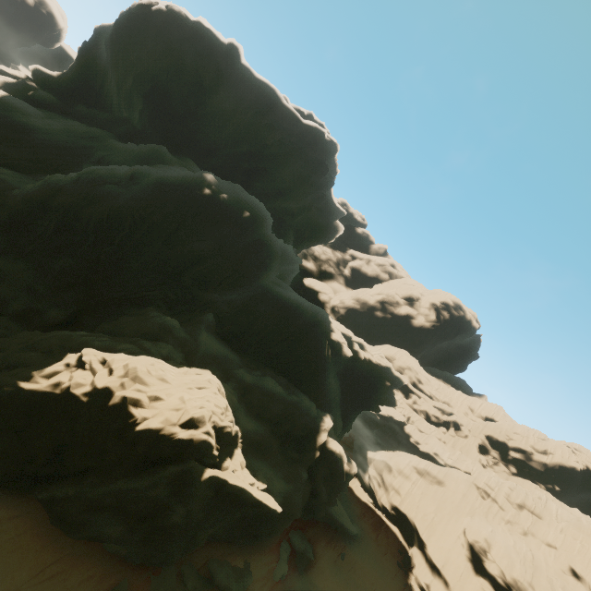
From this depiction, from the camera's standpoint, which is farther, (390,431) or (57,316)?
(390,431)

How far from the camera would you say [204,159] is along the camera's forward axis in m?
43.0

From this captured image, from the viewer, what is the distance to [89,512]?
13.6 meters

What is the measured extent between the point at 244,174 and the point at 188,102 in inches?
471

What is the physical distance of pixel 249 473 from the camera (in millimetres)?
19719

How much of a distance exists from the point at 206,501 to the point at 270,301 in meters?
21.5

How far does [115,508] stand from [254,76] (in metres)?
50.4

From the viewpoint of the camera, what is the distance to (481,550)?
32219 millimetres

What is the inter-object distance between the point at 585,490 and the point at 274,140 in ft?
256

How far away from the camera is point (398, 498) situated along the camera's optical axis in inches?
1646

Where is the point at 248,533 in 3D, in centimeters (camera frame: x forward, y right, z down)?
(2208, -348, 1777)

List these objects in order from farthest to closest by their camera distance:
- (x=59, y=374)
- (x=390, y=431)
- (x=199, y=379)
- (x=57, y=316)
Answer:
1. (x=390, y=431)
2. (x=57, y=316)
3. (x=199, y=379)
4. (x=59, y=374)

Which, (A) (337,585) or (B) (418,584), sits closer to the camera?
(A) (337,585)

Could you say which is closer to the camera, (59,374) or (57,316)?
(59,374)

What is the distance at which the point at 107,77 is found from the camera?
4347 cm

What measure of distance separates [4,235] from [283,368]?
94.9 feet

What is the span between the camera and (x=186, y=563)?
19734 millimetres

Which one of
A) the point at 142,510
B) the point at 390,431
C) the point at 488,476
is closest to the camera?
the point at 142,510

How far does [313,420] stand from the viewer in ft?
96.8

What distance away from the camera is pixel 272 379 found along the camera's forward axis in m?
29.9

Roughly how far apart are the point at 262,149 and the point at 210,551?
150 feet

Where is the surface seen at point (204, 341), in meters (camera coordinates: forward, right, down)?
(25.41, -7.82, 3.93)

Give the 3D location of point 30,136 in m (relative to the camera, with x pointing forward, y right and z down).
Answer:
(33.41, -30.01, -18.01)
